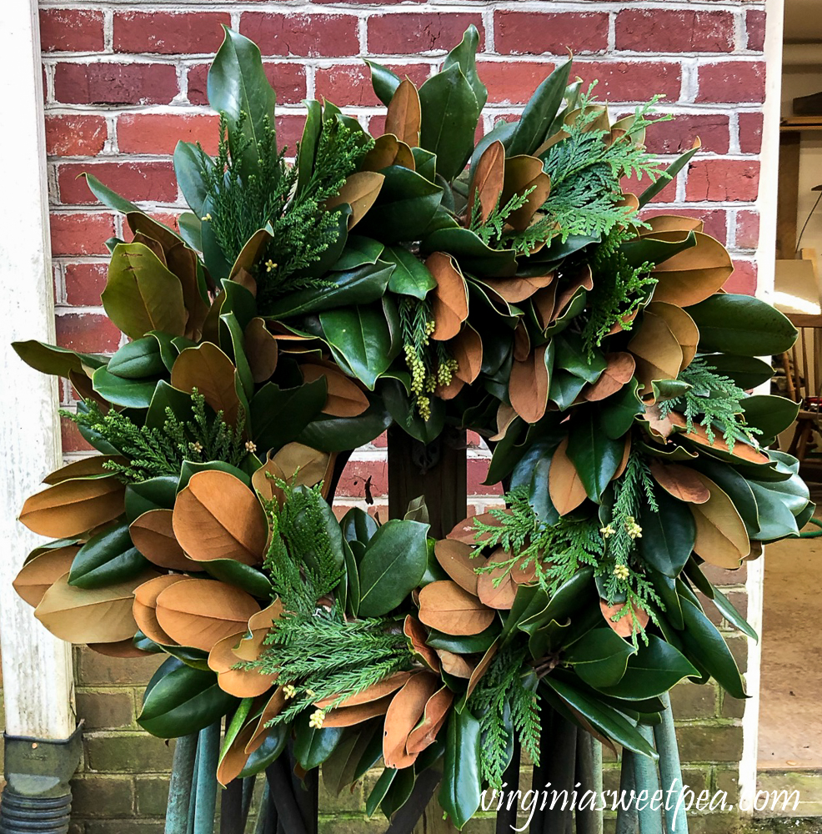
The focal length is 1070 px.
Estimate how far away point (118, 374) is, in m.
1.224
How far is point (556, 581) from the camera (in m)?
1.221
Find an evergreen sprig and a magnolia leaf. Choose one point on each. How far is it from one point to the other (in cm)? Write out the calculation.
Evergreen sprig: pixel (163, 440), depth ≈ 121.6 cm
Magnolia leaf: pixel (90, 611), depth ≈ 123.7 cm
Offset in the image plane ≈ 21.8 cm
Depth offset = 123.7 - 121.6 = 2.1 cm
Straight-line distance = sqrt(offset in the image plane^2 + depth offset^2) = sqrt(21.8^2 + 2.1^2) = 21.9 cm
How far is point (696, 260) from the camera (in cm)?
124.8
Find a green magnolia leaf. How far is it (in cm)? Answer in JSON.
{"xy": [243, 95], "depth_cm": 127.7}
